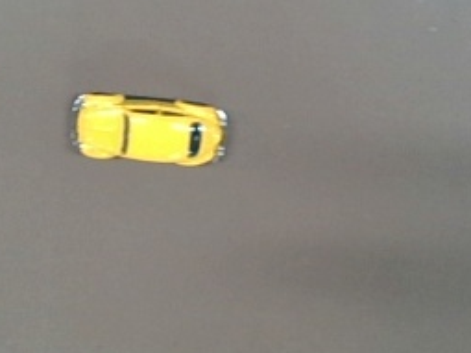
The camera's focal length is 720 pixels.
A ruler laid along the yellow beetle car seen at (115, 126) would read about 11.3 cm.
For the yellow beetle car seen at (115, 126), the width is 4.5 cm.
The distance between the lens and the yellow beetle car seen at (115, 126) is 50.6 cm.
